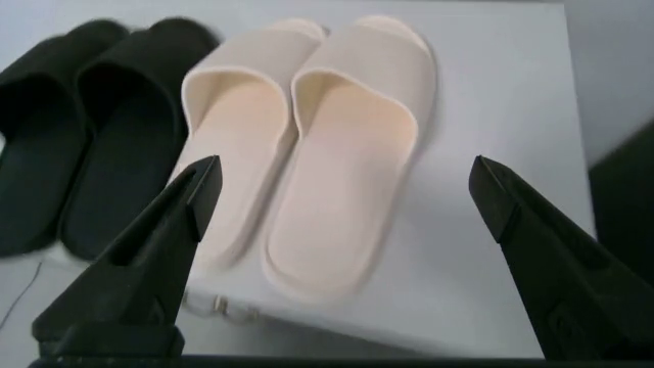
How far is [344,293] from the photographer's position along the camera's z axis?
0.831 ft

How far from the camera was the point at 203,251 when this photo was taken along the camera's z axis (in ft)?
0.894

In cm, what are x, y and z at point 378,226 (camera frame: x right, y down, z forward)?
(4.3, 3.5, 27.1)

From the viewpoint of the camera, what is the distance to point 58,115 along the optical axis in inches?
13.96

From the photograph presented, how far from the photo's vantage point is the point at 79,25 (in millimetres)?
371

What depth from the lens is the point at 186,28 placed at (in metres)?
0.343

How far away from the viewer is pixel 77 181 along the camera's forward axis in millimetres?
323

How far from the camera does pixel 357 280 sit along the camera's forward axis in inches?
10.07

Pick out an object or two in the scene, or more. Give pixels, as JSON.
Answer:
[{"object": "cream slippers", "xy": [317, 153]}]

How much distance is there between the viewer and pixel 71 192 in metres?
0.319
